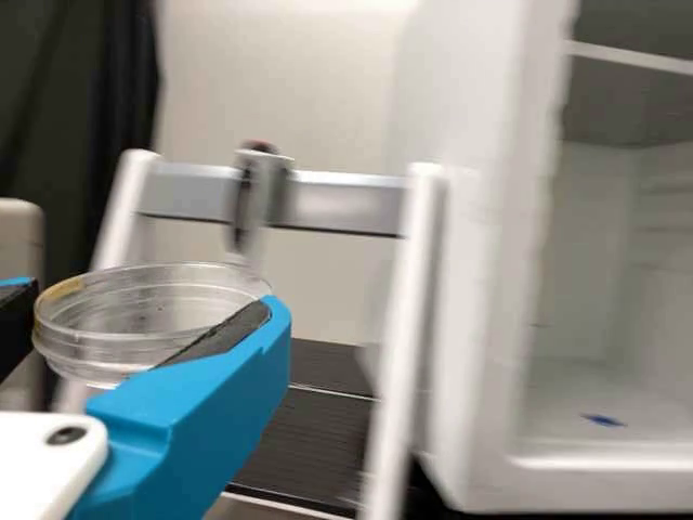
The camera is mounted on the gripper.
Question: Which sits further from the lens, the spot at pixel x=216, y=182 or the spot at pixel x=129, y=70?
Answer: The spot at pixel x=129, y=70

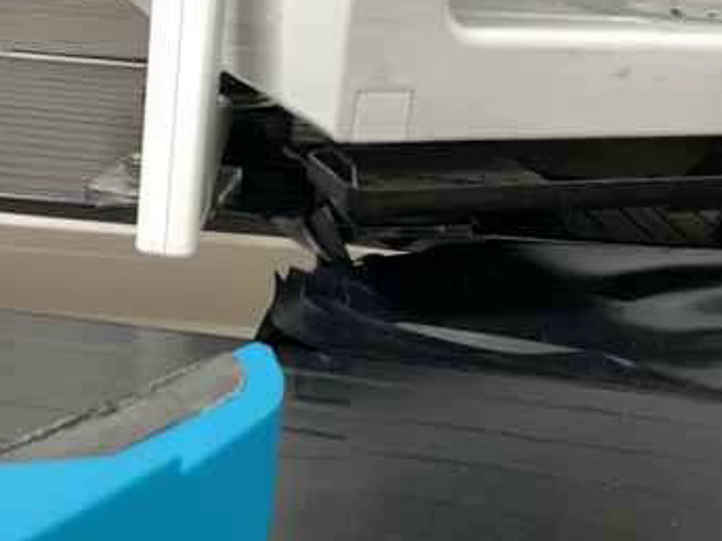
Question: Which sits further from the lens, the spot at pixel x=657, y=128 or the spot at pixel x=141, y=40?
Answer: The spot at pixel x=141, y=40

